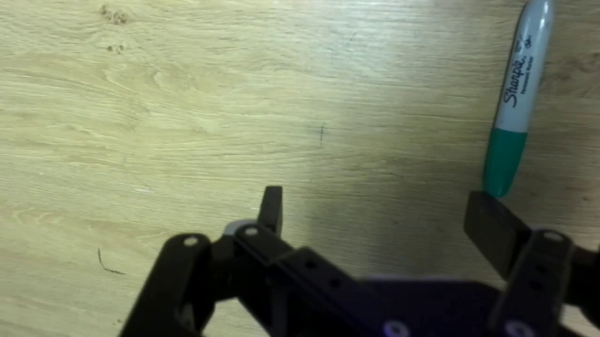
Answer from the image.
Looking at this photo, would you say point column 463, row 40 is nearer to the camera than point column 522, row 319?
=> No.
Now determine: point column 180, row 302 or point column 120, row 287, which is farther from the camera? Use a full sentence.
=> Looking at point column 180, row 302 and point column 120, row 287, the one further back is point column 120, row 287.
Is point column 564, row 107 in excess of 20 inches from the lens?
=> No.
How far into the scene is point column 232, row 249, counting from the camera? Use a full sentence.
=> Looking through the camera, point column 232, row 249 is about 4.5 inches away.
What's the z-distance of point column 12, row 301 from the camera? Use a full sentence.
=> The camera sees point column 12, row 301 at a depth of 17.1 inches.
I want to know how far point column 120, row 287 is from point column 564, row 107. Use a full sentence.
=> The segment joining point column 120, row 287 and point column 564, row 107 has a length of 17.8 inches.
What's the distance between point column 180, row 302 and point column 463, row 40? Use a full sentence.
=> Point column 180, row 302 and point column 463, row 40 are 9.7 inches apart.
